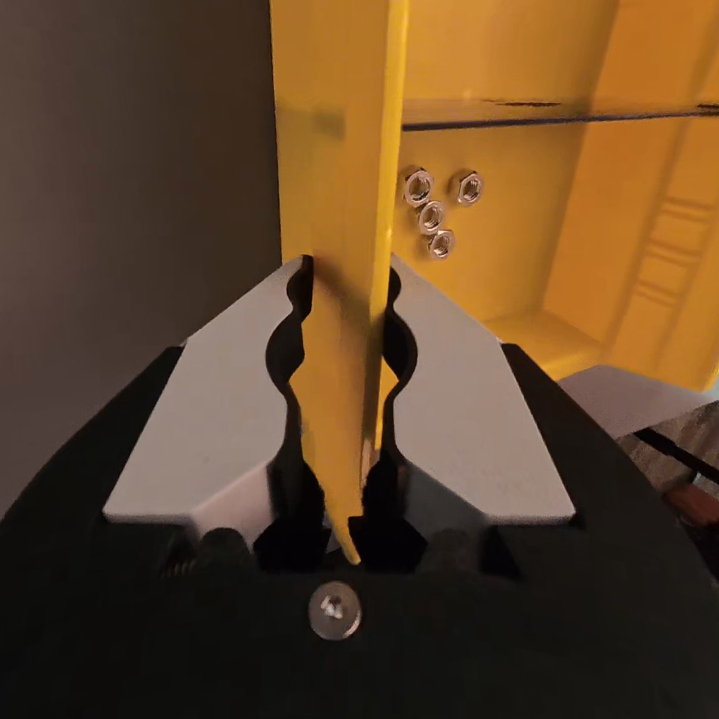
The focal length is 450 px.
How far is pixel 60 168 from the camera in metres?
0.140

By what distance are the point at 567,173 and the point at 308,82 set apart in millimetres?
191

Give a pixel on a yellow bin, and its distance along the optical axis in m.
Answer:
(508,41), 0.189 m

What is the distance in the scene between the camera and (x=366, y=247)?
110 millimetres

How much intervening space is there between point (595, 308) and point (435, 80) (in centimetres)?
16.6

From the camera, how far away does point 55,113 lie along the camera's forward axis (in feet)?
0.430

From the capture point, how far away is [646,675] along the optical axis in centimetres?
5.1

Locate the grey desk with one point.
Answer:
[45, 53]

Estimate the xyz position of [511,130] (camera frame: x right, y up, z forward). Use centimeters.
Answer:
(7.8, 11.9, 21.7)

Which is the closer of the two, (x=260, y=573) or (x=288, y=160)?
(x=260, y=573)

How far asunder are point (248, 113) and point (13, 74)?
0.072 meters

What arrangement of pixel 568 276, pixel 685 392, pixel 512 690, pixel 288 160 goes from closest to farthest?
1. pixel 512 690
2. pixel 288 160
3. pixel 568 276
4. pixel 685 392

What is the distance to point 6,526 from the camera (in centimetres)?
6.5

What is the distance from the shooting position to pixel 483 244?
0.813 feet

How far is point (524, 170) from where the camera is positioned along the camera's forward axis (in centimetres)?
23.4

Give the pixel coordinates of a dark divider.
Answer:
(577,111)

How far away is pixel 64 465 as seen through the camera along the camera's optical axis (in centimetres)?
7.3

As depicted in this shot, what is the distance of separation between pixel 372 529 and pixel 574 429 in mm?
84

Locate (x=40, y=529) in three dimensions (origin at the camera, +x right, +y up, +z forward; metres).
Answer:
(-0.044, -0.023, 0.065)

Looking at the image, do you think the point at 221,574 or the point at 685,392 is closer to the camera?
the point at 221,574
